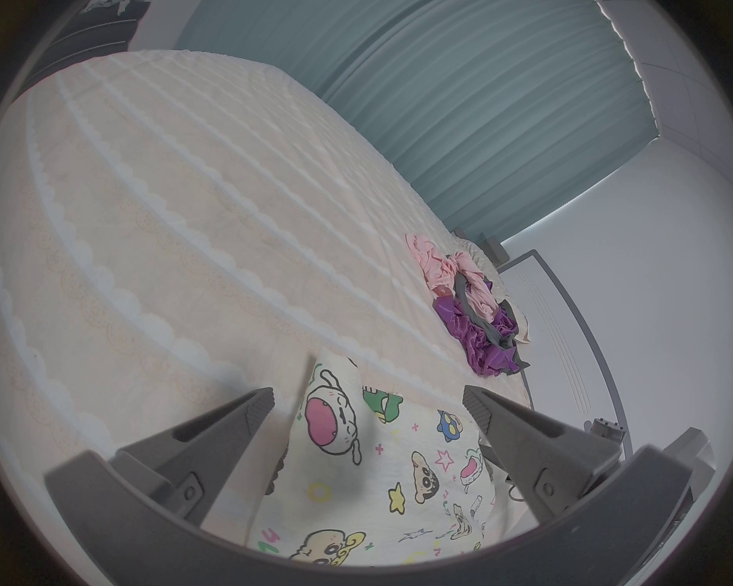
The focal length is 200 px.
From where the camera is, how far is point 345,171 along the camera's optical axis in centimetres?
43.3

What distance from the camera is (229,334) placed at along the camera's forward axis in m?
0.13

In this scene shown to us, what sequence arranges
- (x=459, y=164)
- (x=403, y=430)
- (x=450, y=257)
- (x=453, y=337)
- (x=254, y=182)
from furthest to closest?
(x=459, y=164) → (x=450, y=257) → (x=453, y=337) → (x=254, y=182) → (x=403, y=430)

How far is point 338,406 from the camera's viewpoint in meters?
0.11

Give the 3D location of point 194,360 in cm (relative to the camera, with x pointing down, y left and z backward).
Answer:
(4.3, 11.1, -10.2)

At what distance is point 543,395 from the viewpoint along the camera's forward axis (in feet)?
2.41

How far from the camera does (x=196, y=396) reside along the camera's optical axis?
9.3 cm

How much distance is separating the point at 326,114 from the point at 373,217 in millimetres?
641

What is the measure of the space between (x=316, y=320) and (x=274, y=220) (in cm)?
12.3

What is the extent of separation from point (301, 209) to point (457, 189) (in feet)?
4.83

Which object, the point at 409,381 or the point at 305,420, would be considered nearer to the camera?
the point at 305,420

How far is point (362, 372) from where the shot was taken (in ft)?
0.65

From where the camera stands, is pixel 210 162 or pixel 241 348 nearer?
pixel 241 348

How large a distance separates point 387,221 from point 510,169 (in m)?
1.40

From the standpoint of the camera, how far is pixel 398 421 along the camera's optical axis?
159 mm

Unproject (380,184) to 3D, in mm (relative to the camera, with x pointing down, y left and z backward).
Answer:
(-341, -44, -589)

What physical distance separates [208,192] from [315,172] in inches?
8.50

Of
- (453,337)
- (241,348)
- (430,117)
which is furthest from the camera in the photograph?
(430,117)

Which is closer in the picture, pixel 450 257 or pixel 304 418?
pixel 304 418

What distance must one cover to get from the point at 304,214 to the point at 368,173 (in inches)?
15.91

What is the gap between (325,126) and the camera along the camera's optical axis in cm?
53.2

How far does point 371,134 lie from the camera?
3.710ft

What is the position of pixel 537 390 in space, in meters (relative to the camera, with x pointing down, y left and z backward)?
(0.498, -0.869, -0.773)
